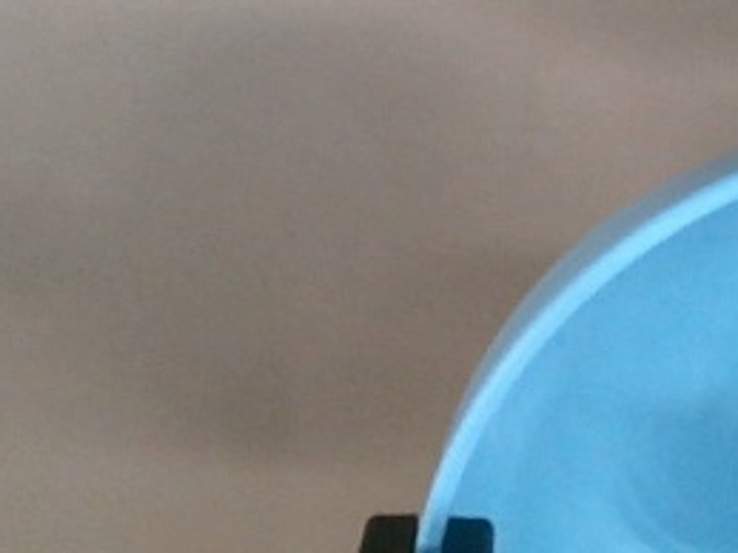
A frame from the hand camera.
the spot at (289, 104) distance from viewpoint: 32.1 cm
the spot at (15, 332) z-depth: 35.5 cm
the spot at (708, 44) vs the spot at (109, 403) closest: the spot at (708, 44)
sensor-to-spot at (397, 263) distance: 33.4 cm
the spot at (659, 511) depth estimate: 19.7 cm
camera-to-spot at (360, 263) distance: 33.5 cm
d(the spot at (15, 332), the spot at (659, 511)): 22.6 cm
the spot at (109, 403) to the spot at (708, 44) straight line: 21.3 cm
